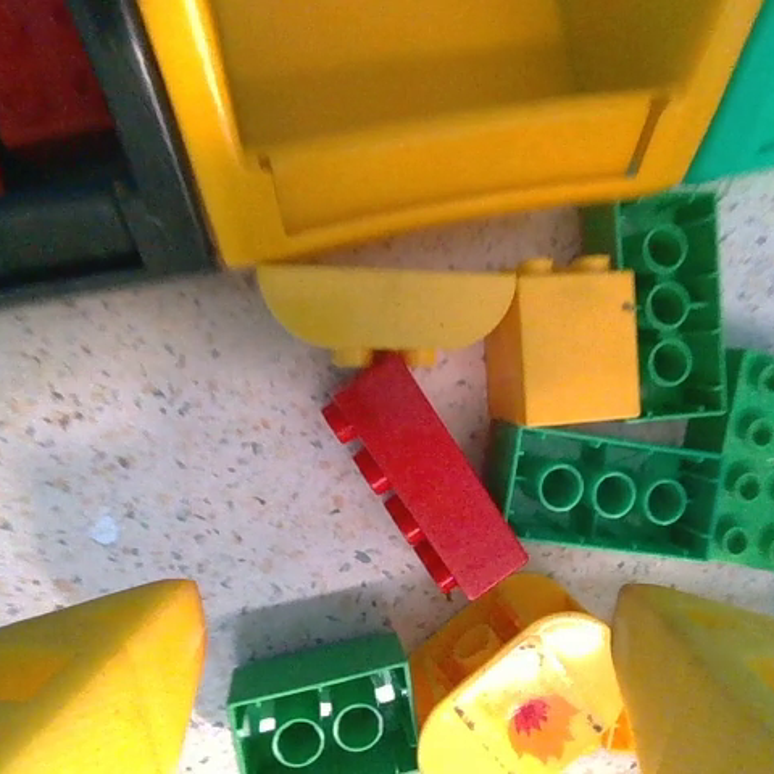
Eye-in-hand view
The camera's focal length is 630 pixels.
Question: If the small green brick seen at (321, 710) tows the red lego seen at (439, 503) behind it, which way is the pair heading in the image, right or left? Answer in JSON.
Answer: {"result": "left"}

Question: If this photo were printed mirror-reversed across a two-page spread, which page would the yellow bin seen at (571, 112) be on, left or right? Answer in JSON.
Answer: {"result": "left"}

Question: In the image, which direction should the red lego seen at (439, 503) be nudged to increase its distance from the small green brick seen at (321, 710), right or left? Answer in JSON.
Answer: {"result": "right"}

